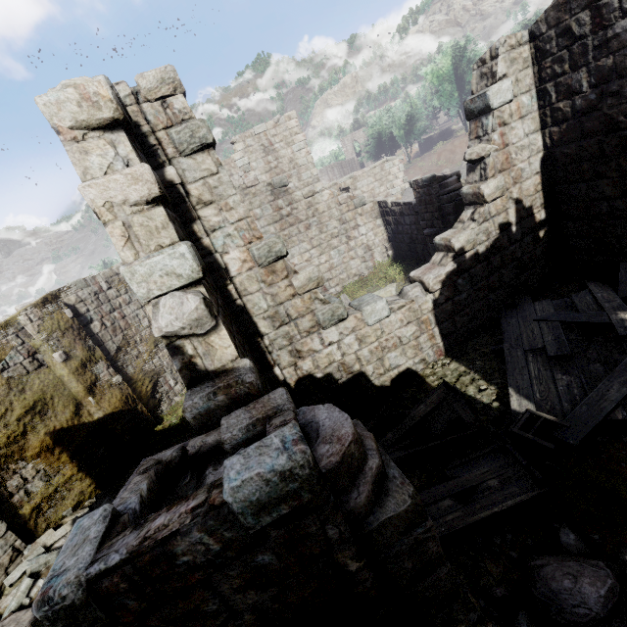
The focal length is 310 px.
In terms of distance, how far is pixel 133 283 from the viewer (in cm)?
333

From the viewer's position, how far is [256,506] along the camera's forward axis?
1563 millimetres

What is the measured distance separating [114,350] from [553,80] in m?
15.6

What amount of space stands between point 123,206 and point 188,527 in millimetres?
3393

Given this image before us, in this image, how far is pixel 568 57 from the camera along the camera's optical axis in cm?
670

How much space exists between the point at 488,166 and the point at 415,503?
8.18 metres

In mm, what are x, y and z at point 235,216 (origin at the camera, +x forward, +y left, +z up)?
(6211, 1543, 1931)

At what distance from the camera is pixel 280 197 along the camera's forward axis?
15195mm

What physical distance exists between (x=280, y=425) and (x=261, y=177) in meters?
19.8

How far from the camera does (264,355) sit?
6680 mm

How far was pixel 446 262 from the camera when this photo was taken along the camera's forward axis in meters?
7.95

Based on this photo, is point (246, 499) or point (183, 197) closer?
point (246, 499)

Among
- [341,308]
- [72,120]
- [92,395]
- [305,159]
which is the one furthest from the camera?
[305,159]

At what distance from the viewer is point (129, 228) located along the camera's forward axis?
3504 millimetres

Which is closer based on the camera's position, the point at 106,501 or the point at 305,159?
the point at 106,501

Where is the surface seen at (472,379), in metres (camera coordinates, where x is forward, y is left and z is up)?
(7.30, -3.71, -1.54)

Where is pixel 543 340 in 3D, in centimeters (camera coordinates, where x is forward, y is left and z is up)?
(705, -517, -61)

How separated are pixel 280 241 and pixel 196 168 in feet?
6.70

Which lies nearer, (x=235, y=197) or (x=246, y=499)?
(x=246, y=499)

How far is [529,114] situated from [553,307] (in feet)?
15.6

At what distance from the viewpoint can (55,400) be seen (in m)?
9.90

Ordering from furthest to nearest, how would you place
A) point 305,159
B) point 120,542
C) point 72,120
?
1. point 305,159
2. point 72,120
3. point 120,542

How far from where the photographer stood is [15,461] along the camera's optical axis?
8.63 meters
